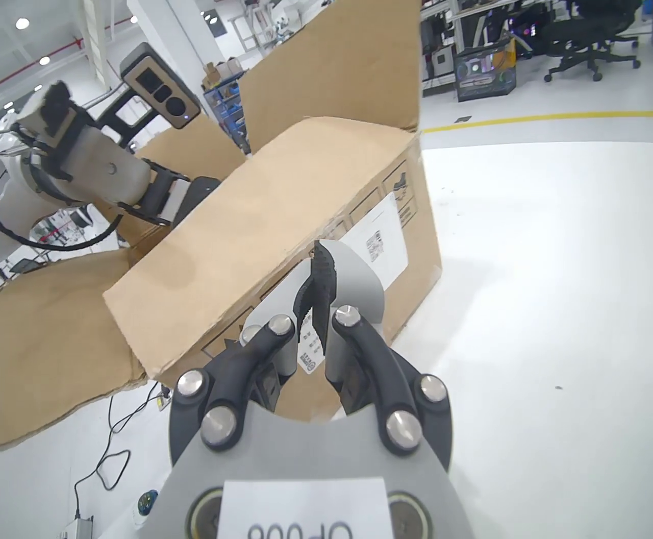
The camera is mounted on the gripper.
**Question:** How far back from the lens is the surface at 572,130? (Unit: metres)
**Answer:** 1.33 metres

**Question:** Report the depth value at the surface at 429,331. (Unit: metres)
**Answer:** 0.24 metres

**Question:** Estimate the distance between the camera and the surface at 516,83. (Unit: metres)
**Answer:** 2.12 metres

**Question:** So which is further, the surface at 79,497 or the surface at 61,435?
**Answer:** The surface at 61,435

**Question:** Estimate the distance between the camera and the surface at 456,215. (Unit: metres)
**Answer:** 0.33 metres

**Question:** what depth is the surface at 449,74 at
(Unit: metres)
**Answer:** 2.64 metres

